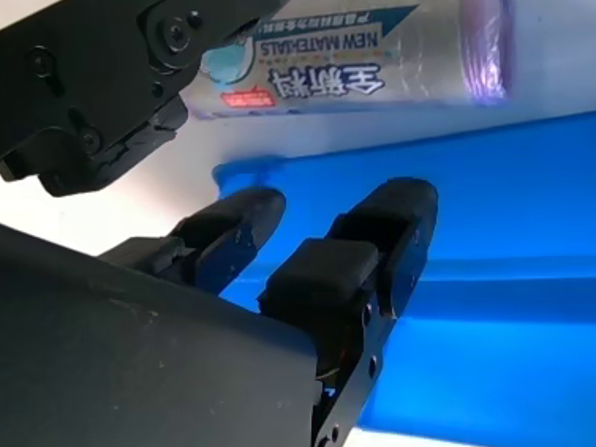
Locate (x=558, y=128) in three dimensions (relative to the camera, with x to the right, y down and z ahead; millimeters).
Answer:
(95, -35, 228)

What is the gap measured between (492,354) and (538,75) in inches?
7.35

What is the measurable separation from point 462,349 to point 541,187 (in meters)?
0.172

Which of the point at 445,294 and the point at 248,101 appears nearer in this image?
the point at 248,101

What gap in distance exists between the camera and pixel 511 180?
22.6cm

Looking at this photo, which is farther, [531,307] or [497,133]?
[531,307]

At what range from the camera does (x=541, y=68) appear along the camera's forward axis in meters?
0.218

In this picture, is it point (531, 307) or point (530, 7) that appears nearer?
point (530, 7)

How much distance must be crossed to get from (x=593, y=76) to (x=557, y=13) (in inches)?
1.16

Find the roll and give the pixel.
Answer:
(388, 63)

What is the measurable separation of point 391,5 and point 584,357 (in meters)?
0.241

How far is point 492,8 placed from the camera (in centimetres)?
16.4

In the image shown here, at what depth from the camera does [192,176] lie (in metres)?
0.349

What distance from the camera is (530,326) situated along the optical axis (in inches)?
13.91

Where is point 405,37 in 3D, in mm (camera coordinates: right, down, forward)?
(30, -52, 172)

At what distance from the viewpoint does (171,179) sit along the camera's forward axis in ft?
1.178

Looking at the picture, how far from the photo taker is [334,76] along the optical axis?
0.185 m

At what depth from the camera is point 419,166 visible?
0.255m
